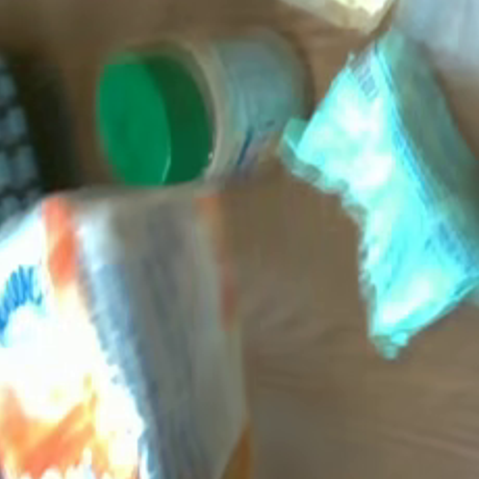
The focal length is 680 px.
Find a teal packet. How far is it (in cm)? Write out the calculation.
Position in the image: (380, 150)
Opposite edges: (342, 74), (454, 304)
Apparent span = sqrt((454 - 342)**2 + (304 - 74)**2) = 256 px
True span ~ 10.5 cm
Depth = focal length * true span / apparent span = 680 * 10.5 / 256 = 27.9 cm
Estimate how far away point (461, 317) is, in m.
0.29
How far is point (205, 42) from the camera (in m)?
0.31
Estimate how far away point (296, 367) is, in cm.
40.7
